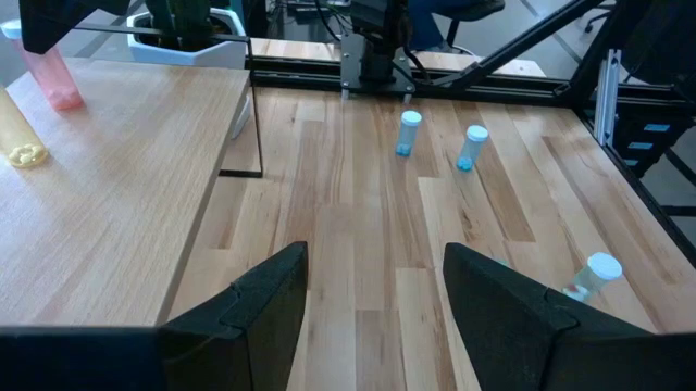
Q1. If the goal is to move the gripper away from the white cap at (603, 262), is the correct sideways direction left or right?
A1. left

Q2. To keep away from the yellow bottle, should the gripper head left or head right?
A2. right

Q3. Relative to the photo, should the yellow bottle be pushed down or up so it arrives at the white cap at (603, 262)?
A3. down

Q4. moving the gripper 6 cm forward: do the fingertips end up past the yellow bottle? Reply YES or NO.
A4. NO

